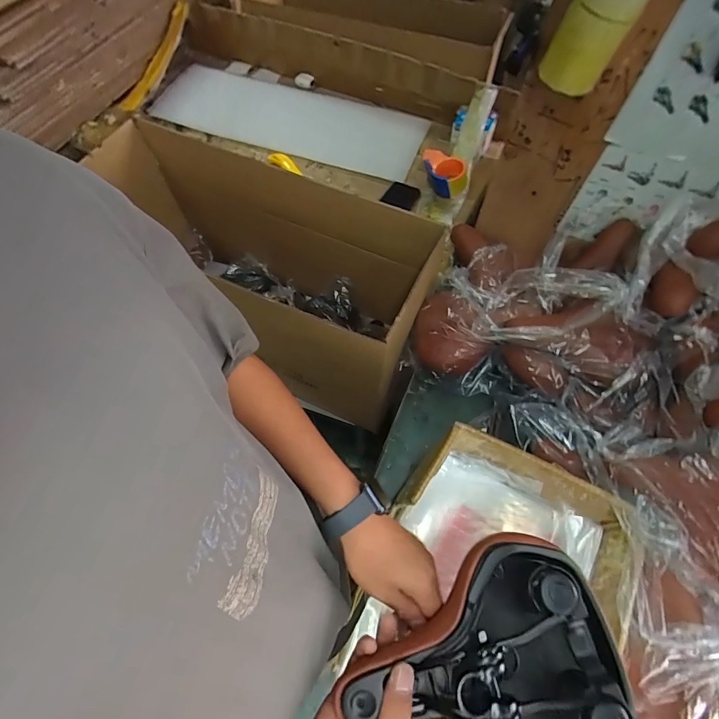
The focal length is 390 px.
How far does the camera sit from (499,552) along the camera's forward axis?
37.4 centimetres

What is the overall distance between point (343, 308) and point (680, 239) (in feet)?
2.336

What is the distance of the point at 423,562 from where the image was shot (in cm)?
39.3

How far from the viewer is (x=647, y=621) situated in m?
0.470

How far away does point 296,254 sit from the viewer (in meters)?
1.059

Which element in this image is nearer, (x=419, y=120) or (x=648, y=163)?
(x=648, y=163)

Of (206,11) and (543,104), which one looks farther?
(206,11)

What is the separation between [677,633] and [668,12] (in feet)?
2.506

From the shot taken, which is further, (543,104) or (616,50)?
(543,104)

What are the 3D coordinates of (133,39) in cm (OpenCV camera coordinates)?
(-66.4, -93.7, 115.5)

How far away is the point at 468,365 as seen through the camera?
789mm

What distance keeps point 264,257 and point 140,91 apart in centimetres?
63.3

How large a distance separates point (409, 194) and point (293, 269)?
1.229ft

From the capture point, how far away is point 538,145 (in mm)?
723

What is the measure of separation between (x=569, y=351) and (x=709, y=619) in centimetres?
40.4

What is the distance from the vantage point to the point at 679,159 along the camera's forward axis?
2.098 ft

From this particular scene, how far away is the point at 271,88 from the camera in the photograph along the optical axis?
1.189 metres

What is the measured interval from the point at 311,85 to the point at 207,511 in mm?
1316

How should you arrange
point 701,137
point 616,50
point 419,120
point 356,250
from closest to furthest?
point 616,50 → point 701,137 → point 356,250 → point 419,120

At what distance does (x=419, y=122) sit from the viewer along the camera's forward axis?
114.3 cm

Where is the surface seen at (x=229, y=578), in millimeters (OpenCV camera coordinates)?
(-76, 129, 232)

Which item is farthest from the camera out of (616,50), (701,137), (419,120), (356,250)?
(419,120)

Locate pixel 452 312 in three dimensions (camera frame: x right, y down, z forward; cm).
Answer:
(19.1, -9.5, 80.3)
